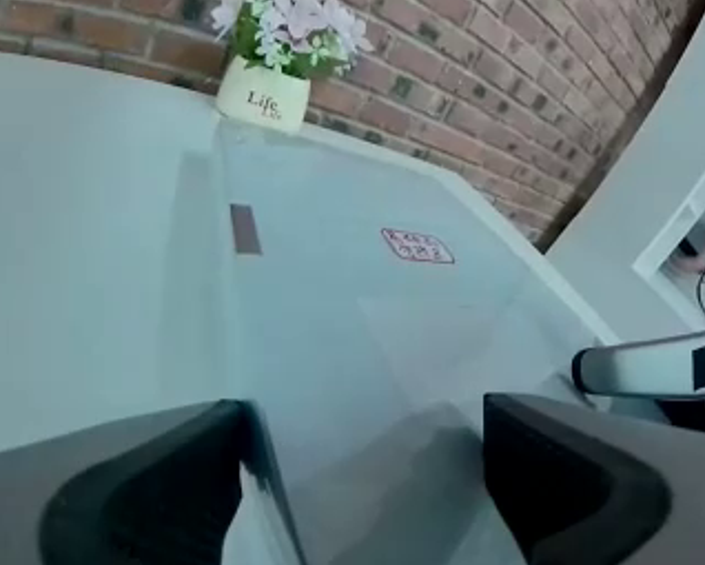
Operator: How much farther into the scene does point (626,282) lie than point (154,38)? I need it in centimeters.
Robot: 44.4 cm
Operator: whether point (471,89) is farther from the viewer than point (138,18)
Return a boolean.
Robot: true
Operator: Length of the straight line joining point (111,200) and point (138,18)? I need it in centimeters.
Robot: 33.9 cm
